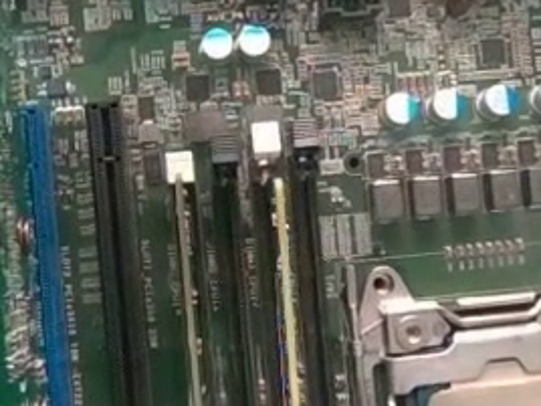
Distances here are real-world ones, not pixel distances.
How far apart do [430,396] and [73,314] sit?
0.309ft

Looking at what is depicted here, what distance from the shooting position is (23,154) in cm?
18.9

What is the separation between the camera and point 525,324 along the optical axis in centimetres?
21.0

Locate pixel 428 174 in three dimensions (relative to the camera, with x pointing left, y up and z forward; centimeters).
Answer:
(-4.2, 0.8, 21.2)

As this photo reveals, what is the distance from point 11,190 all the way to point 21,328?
30mm

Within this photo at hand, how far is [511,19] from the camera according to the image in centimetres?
21.6

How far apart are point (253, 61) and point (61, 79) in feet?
0.165

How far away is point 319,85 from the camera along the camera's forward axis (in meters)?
0.211

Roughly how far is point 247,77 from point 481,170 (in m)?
0.067

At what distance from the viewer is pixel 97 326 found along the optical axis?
206 mm

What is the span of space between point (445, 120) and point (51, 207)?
0.340 ft

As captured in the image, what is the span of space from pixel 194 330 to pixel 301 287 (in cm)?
3.0

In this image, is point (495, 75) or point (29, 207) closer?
point (29, 207)

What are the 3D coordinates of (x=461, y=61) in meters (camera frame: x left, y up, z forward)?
(-0.051, 0.038, 0.215)

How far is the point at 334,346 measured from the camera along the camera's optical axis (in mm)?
210

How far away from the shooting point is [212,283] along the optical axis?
0.207 metres

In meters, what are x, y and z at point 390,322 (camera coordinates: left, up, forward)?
(-0.031, -0.031, 0.208)

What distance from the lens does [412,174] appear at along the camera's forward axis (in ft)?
0.695

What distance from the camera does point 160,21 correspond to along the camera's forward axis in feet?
0.687
